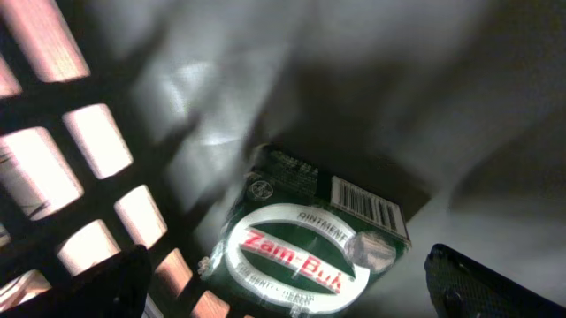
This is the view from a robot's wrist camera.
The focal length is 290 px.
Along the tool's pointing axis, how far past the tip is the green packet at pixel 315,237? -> 1.0 cm
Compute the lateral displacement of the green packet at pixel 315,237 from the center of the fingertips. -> right 1.2 cm
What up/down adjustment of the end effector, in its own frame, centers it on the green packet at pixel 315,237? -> up 0.2 cm
